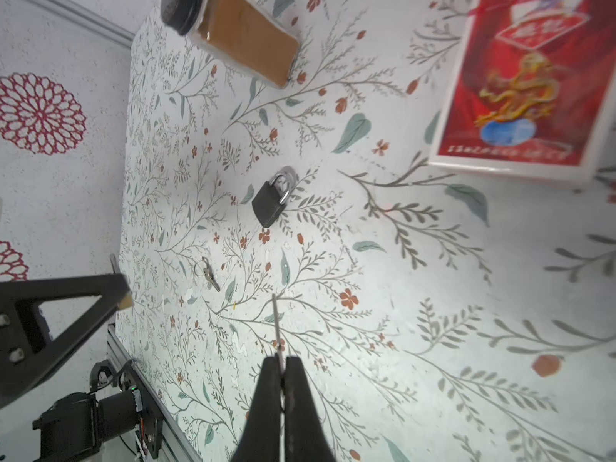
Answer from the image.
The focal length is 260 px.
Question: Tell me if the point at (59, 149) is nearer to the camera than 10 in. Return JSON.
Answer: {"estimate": false}

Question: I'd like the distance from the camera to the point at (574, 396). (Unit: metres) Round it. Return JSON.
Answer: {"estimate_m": 0.12}

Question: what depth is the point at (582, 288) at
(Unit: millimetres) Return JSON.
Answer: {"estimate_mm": 122}

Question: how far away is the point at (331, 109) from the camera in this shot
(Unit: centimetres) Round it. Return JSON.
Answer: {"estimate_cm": 21}

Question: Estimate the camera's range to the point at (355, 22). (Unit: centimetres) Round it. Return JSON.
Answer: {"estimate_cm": 20}

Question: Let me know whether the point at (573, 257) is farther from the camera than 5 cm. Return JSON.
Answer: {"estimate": true}

